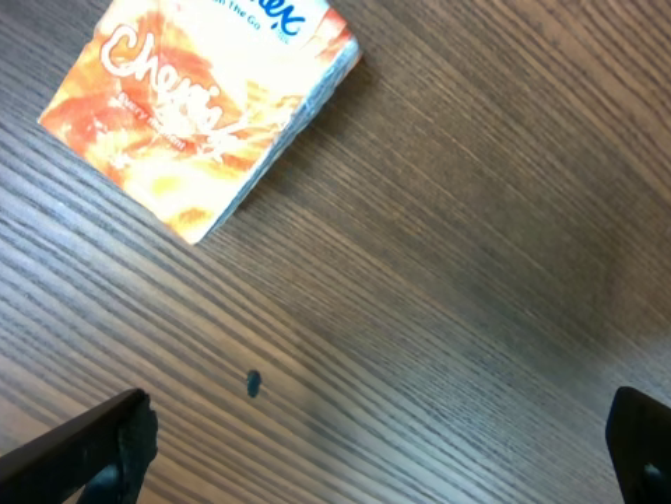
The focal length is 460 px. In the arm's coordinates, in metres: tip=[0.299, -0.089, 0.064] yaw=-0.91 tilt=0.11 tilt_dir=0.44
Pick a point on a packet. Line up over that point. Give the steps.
Packet: pixel (203, 77)
Spot straight below the gripper: (375, 274)
Gap right in the image ≈ -0.045 m
Gap up in the image ≈ 0.066 m
Image right, in the arm's axes = (cos(yaw), sin(yaw)) = (cos(-0.91), sin(-0.91)) = (0.614, -0.790)
Image up, in the arm's axes = (-sin(yaw), cos(yaw)) = (0.790, 0.614)
Move = gap right × image right + gap up × image up = -0.045 × (0.614, -0.790) + 0.066 × (0.790, 0.614) = (0.025, 0.076) m
Goal = tip + move = (0.299, -0.089) + (0.025, 0.076) = (0.324, -0.013) m
Distance to move = √(0.025² + 0.076²) = 0.080 m
Lined up to begin with (within 0.02 m)? 0.080 ≥ 0.02, so no
